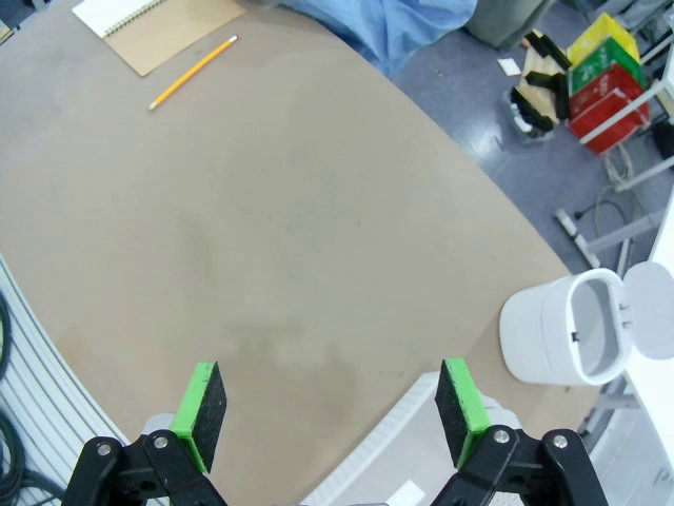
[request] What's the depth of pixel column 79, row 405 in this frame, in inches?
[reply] About 18.7 inches.
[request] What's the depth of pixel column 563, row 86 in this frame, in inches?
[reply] About 68.8 inches.
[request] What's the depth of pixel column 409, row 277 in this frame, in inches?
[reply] About 18.8 inches.
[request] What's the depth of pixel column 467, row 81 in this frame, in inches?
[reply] About 68.2 inches.
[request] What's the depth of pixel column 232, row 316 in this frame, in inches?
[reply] About 16.7 inches.
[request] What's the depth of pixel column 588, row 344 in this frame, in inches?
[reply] About 17.4 inches.
